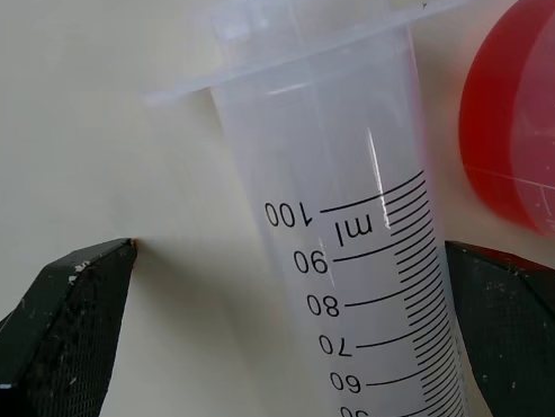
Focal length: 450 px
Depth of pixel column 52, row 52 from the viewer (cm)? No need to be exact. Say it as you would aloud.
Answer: eight centimetres
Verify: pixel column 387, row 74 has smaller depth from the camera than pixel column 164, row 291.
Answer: yes
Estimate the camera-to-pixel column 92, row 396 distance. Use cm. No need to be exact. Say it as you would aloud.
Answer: seven centimetres
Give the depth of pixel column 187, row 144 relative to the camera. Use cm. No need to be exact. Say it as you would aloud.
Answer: nine centimetres
